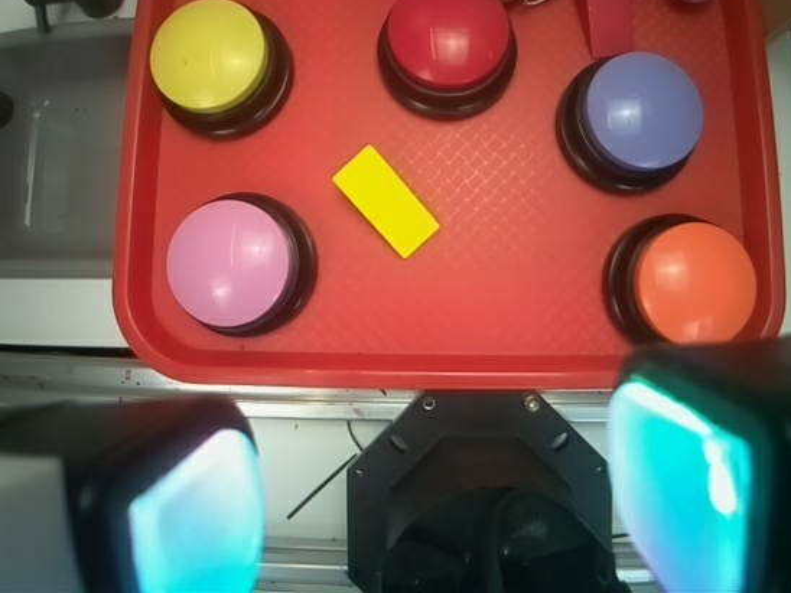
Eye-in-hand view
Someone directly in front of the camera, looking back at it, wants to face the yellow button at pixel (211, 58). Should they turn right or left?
right
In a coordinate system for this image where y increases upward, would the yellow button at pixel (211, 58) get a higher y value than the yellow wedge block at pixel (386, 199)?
yes
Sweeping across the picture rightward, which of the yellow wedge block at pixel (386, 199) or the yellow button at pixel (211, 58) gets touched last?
the yellow wedge block
